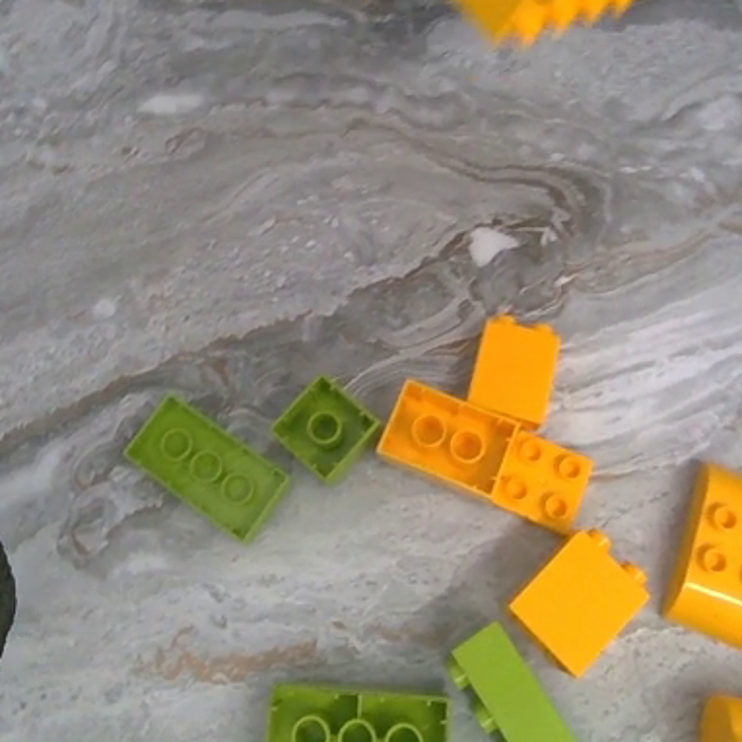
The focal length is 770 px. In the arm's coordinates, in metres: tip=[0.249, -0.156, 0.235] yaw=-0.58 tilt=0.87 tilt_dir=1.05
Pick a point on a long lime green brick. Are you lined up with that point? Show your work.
Long lime green brick: pixel (181, 447)
Going straight down, the gripper lands at: (415, 620)
Error right in the picture ≈ -0.093 m
Error up in the picture ≈ 0.066 m
Picture right, in the arm's axes = (cos(yaw), sin(yaw)) = (cos(-0.58), sin(-0.58)) = (0.836, -0.548)
Picture up, in the arm's axes = (-sin(yaw), cos(yaw)) = (0.548, 0.836)
Move = error right * picture right + error up * picture up = -0.093 * (0.836, -0.548) + 0.066 * (0.548, 0.836) = (-0.042, 0.106) m
Target = tip + move = (0.249, -0.156) + (-0.042, 0.106) = (0.207, -0.050) m
Length of the move = sqrt((-0.042)^2 + 0.106^2) = 0.114 m
Lined up (within 0.02 m)? 0.114 >= 0.02, so no
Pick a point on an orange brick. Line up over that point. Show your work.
Orange brick: pixel (737, 511)
Going straight down, the gripper lands at: (415, 620)
Error right in the picture ≈ 0.121 m
Error up in the picture ≈ 0.036 m
Picture right, in the arm's axes = (cos(yaw), sin(yaw)) = (cos(-0.58), sin(-0.58)) = (0.836, -0.548)
Picture up, in the arm's axes = (-sin(yaw), cos(yaw)) = (0.548, 0.836)
Move = error right * picture right + error up * picture up = 0.121 * (0.836, -0.548) + 0.036 * (0.548, 0.836) = (0.121, -0.036) m
Target = tip + move = (0.249, -0.156) + (0.121, -0.036) = (0.370, -0.192) m
Length of the move = sqrt(0.121^2 + (-0.036)^2) = 0.126 m
Lined up already (within 0.02 m)? 0.126 >= 0.02, so no
